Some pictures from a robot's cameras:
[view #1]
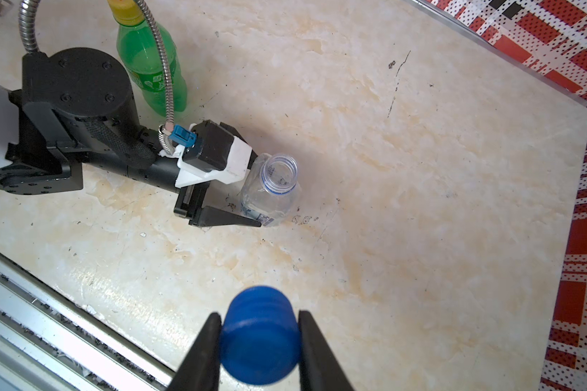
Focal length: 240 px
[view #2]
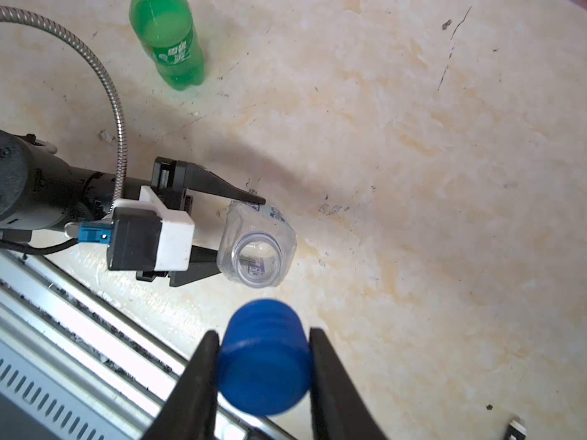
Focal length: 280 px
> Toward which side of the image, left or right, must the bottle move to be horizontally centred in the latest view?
Right
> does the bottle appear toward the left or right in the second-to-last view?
Left
